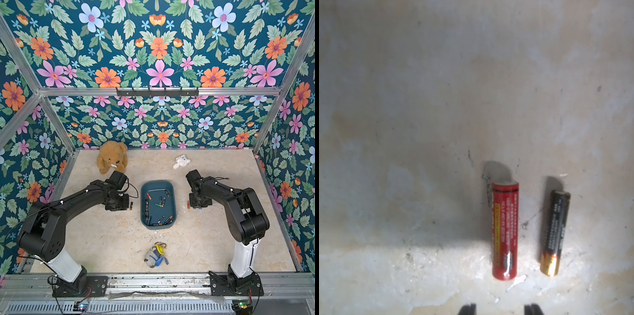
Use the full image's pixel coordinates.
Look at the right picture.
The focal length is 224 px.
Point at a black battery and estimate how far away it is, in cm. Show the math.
Pixel: (555, 232)
Opposite edges: (548, 275), (561, 191)
Span in the image = sqrt((561 - 548)^2 + (275 - 191)^2) = 85 px
Physical span: about 4.3 cm
Distance from the camera = focal length * physical span / span in the image = 224 * 4.3 / 85 = 11.3 cm
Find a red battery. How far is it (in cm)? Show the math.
Pixel: (505, 230)
Opposite edges: (504, 280), (505, 185)
Span in the image = sqrt((505 - 504)^2 + (280 - 185)^2) = 95 px
Physical span: about 4.6 cm
Distance from the camera = focal length * physical span / span in the image = 224 * 4.6 / 95 = 10.8 cm
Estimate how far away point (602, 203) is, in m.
0.123
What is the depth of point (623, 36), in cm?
10.5
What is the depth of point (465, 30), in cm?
9.9
